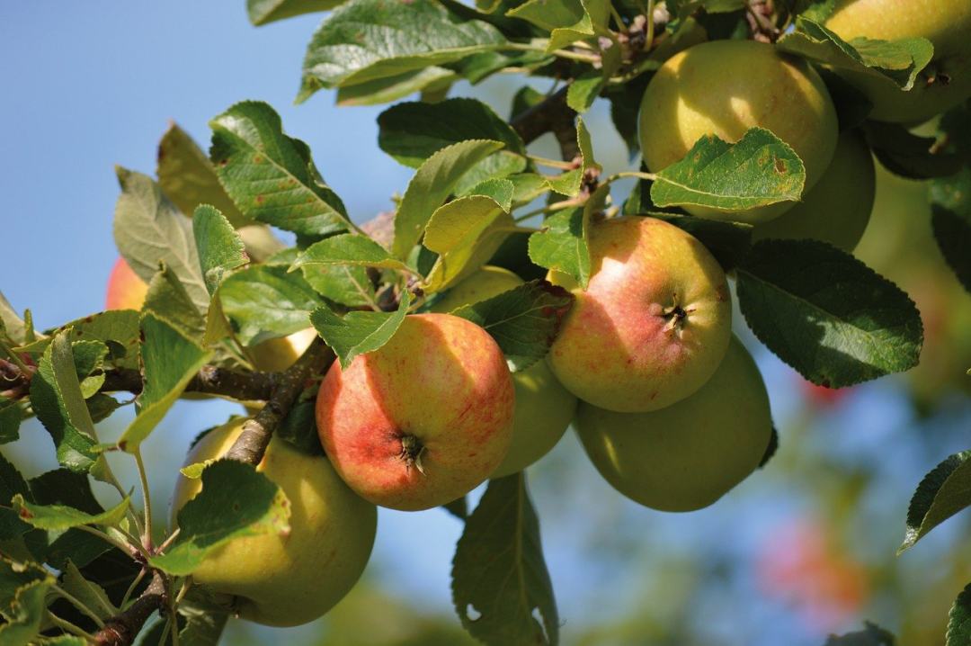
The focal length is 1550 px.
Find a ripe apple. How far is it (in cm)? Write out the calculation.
Position in the image: (530, 384)
Endpoints: (476, 271), (547, 452)
Apparent size = √((547 - 476)² + (452 - 271)²) = 194 px
Physical size ≈ 6.9 cm
Distance = focal length · physical size / apparent size = 1550 · 6.9 / 194 = 55.1 cm
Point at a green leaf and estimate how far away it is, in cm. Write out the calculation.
Position in the image: (826, 312)
Endpoints: (739, 267), (918, 358)
Apparent size = √((918 - 739)² + (358 - 267)²) = 201 px
Physical size ≈ 7.2 cm
Distance = focal length · physical size / apparent size = 1550 · 7.2 / 201 = 55.5 cm
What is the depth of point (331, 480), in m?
0.520
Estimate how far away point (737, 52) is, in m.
0.541
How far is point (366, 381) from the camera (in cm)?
49.5
